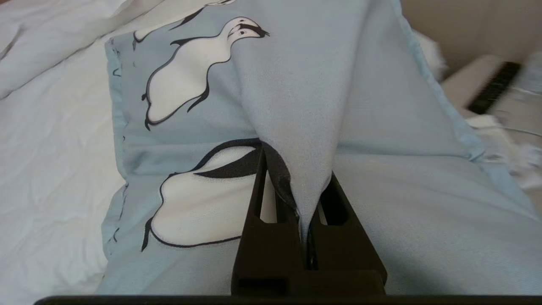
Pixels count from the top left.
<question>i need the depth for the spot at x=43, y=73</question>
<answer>approximately 45.0 inches</answer>
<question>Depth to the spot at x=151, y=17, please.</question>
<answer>approximately 45.6 inches</answer>
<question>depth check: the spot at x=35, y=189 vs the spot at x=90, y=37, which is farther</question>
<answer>the spot at x=90, y=37</answer>
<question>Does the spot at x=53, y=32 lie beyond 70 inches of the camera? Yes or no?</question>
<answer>no</answer>
